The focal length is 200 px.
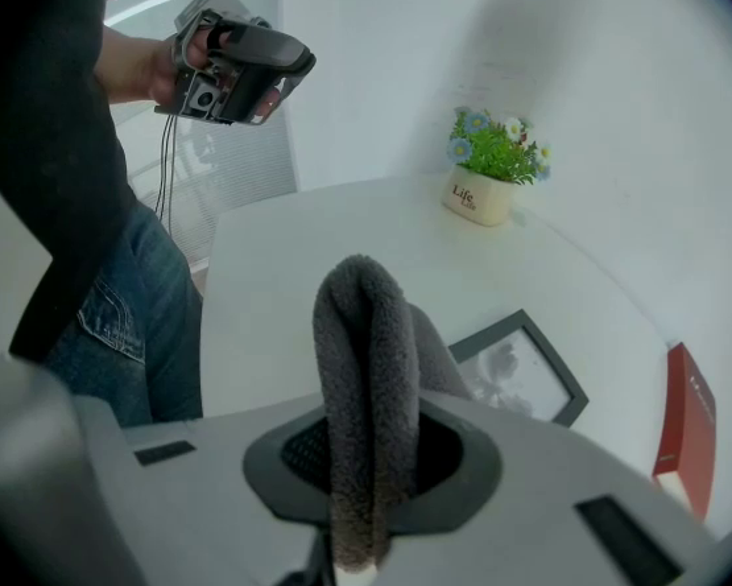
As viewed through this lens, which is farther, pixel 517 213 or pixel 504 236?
pixel 517 213

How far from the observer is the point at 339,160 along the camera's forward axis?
40.31 inches

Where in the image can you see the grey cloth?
(367, 349)

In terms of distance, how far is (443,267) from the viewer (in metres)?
0.226

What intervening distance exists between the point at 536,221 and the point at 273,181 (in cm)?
156.4

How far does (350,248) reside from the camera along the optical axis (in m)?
0.247

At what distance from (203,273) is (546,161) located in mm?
1941

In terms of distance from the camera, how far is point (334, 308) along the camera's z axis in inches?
3.15

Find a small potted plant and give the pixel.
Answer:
(493,172)

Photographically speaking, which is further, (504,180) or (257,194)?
(257,194)

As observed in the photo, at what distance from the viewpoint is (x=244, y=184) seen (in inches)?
48.08

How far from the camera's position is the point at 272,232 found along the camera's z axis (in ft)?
0.897

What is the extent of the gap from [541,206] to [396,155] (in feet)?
2.433

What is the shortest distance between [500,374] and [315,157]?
1.403m

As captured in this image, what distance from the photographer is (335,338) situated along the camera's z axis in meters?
0.075

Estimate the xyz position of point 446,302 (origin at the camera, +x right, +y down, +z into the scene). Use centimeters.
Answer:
(8.1, 1.0, 19.1)

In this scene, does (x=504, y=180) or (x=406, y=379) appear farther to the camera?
(x=504, y=180)

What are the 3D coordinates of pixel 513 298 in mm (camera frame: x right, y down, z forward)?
(168, 7, 193)

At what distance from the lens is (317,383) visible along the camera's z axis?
0.469ft
